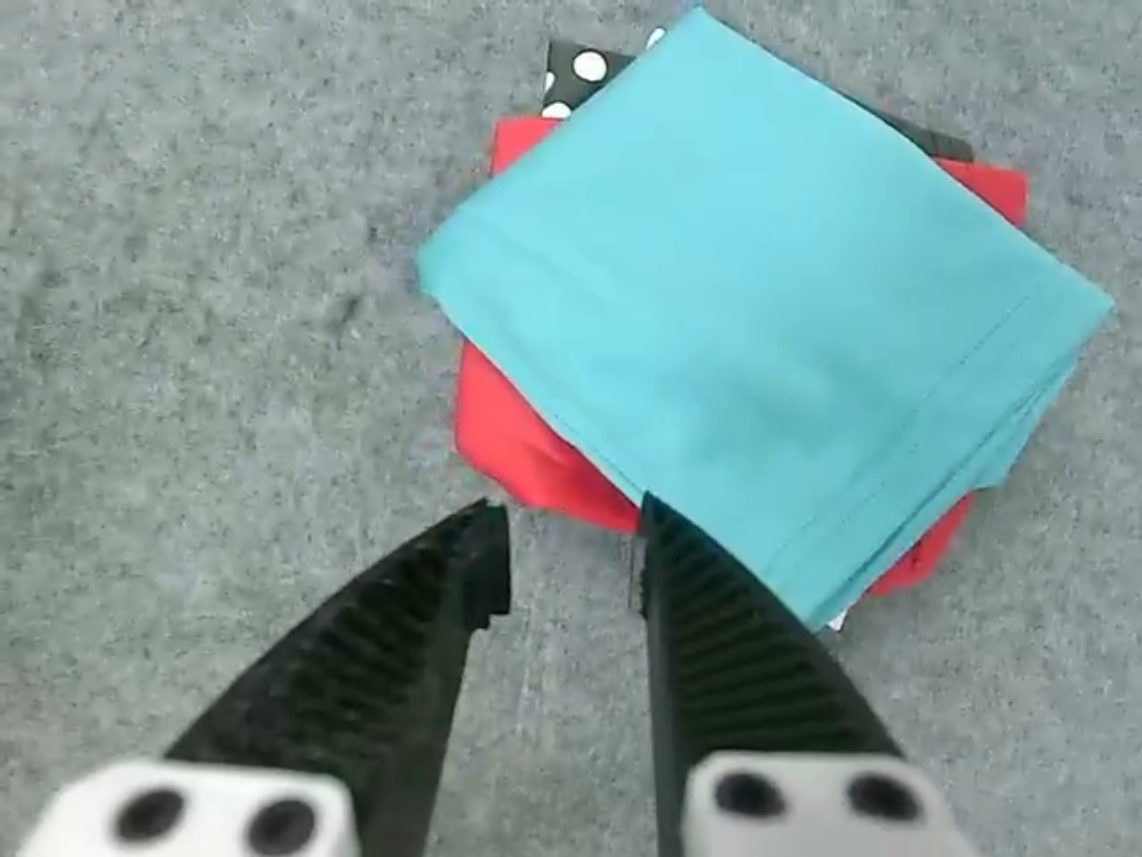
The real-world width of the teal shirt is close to 7 inches.
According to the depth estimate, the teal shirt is 9 inches from the camera.
